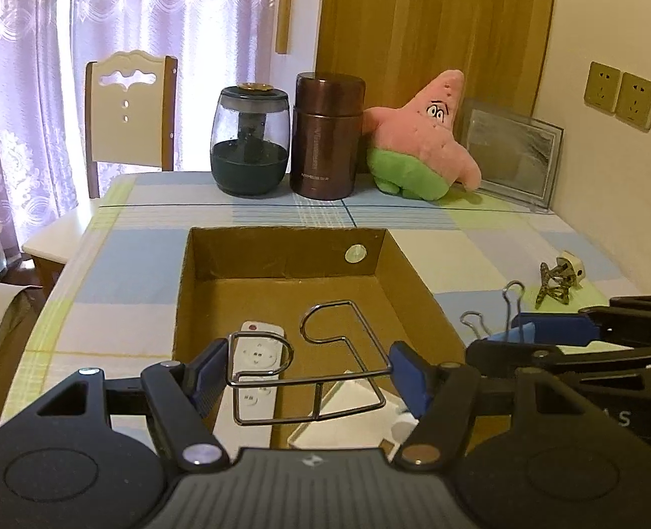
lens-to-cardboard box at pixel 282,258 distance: 39.5 centimeters
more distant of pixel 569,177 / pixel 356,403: Pixel 569,177
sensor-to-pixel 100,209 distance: 48.0 centimeters
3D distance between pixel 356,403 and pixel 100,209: 44.9 centimeters
